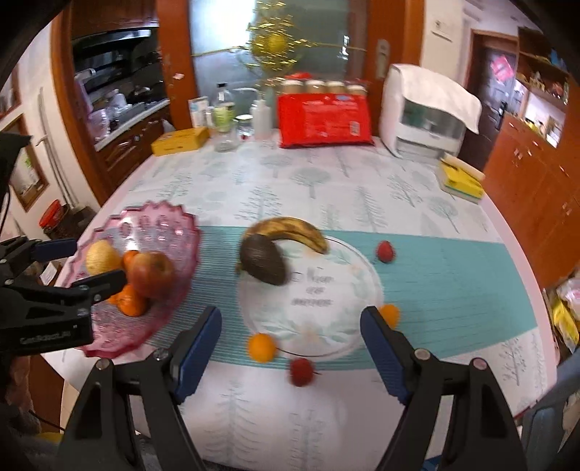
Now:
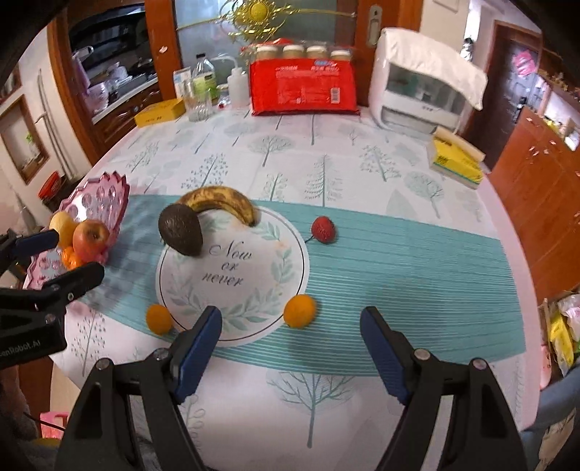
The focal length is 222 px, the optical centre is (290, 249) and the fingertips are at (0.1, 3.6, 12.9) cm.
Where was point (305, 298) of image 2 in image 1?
[386, 309]
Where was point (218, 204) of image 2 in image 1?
[289, 235]
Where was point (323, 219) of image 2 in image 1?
[384, 243]
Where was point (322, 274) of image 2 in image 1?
[393, 288]
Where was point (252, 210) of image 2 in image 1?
[323, 239]
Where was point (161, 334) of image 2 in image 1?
[264, 362]
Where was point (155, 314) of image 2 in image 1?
[258, 343]
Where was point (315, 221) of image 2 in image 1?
[377, 245]
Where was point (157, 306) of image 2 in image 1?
[260, 335]
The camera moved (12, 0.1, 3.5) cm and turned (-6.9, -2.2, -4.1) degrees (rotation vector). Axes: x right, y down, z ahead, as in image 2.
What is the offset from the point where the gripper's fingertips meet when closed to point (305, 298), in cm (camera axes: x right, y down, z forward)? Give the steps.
Match in image 1: (386, 309)
Lens distortion: too large to triangulate
Estimated depth ≈ 22.3 cm
Right of the camera = (x − centre x) × depth ÷ focal length = (305 − 290) × 22.3 ÷ 222 = 1.5 cm
Down from the camera = (y − centre y) × depth ÷ focal length = (298 − 249) × 22.3 ÷ 222 = 4.9 cm
From the fingertips = (right, down, depth) − fingertips = (1.5, 4.9, 22.3) − (0.1, 3.6, 12.9) = (1.4, 1.3, 9.4) cm
Between the fingers? no
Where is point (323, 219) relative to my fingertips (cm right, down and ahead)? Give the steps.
Match in image 1: (384, 243)
Lens distortion: too large to triangulate
Estimated depth ≈ 27.3 cm
Right of the camera = (x − centre x) × depth ÷ focal length = (323 − 290) × 27.3 ÷ 222 = 4.1 cm
Down from the camera = (y − centre y) × depth ÷ focal length = (219 − 249) × 27.3 ÷ 222 = -3.7 cm
From the fingertips = (right, down, depth) − fingertips = (4.1, -3.7, 27.3) − (0.1, 3.6, 12.9) = (4.0, -7.3, 14.4) cm
Between the fingers? no
